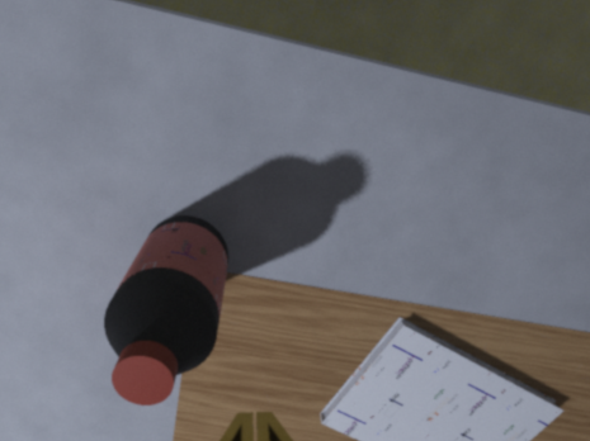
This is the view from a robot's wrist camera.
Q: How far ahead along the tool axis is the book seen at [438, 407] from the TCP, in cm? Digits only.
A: 24.4
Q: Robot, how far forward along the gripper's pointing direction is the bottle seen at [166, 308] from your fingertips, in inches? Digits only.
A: 5.5
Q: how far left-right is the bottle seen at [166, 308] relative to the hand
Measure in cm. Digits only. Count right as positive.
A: -4.3
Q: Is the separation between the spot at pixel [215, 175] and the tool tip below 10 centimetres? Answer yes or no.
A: No
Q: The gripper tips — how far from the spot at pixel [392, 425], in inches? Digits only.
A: 13.8
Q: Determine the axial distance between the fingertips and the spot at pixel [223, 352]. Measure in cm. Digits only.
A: 26.3
